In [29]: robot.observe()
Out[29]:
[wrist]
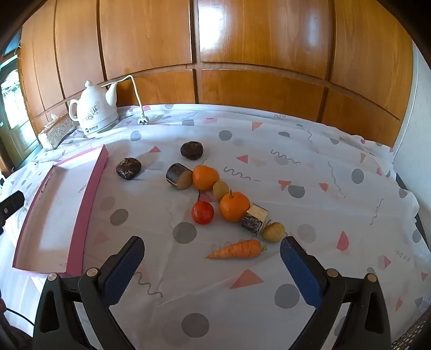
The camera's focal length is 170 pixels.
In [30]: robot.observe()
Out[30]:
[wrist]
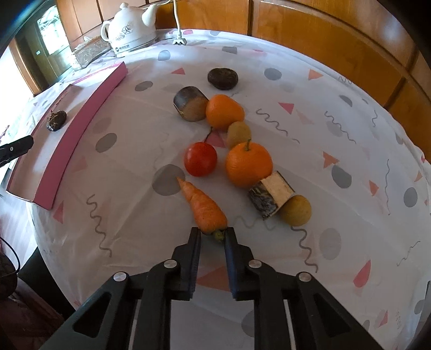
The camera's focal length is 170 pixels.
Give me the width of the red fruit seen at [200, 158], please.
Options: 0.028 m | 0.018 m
0.028 m
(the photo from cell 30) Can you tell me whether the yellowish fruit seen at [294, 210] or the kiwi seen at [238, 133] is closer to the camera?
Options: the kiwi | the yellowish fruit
the yellowish fruit
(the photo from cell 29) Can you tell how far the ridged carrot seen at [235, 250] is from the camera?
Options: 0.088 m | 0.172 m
0.172 m
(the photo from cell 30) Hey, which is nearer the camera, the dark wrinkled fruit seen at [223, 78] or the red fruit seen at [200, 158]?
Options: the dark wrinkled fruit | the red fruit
the red fruit
